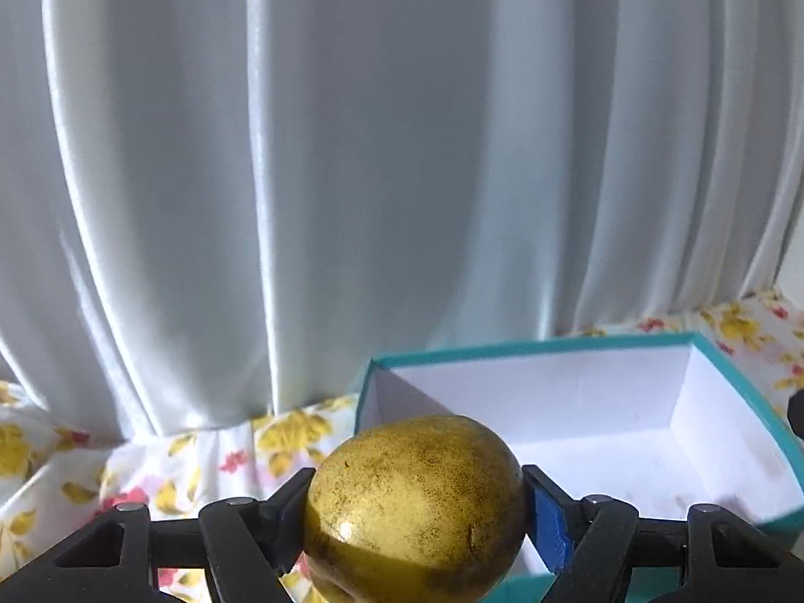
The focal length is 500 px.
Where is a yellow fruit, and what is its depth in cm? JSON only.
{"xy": [415, 513], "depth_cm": 10.3}
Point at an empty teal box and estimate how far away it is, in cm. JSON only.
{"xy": [742, 422], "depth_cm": 31.8}
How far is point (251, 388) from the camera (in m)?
0.48
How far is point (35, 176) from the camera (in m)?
0.32
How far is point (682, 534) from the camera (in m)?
0.08
